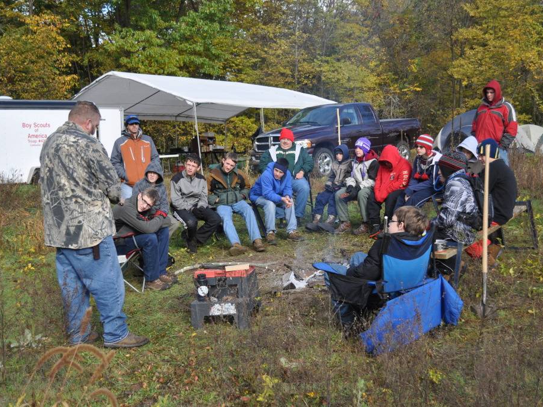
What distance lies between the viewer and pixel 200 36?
20.3 m

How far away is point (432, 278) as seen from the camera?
14.3 feet

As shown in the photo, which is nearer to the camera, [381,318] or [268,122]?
[381,318]

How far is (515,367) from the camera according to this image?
3.10 metres

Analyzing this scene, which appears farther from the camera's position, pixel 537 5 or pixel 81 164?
pixel 537 5

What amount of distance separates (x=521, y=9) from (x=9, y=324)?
2012cm

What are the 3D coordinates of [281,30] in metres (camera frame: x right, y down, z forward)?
(0.40, -7.13, 22.29)

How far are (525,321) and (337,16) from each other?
23916mm

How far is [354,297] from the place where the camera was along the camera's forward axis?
3829 mm

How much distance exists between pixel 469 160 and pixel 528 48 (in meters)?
16.7

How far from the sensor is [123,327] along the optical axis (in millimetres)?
4022

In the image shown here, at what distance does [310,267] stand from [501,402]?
3326 millimetres

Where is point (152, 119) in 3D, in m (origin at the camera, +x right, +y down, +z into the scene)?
(-3.44, -2.44, 15.84)

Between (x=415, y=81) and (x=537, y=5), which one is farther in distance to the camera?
(x=415, y=81)

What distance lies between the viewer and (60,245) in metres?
3.68

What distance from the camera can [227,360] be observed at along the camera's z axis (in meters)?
3.59

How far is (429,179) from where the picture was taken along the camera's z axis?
6.65m

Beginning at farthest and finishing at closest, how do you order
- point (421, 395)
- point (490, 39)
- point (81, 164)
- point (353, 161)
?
1. point (490, 39)
2. point (353, 161)
3. point (81, 164)
4. point (421, 395)

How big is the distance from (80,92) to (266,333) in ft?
35.1

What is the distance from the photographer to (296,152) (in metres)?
8.37

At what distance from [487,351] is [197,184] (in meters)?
4.47

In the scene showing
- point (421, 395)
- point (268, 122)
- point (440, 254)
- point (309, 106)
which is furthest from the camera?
point (268, 122)

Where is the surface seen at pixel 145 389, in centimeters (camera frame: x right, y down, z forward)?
(-78, 116, 339)
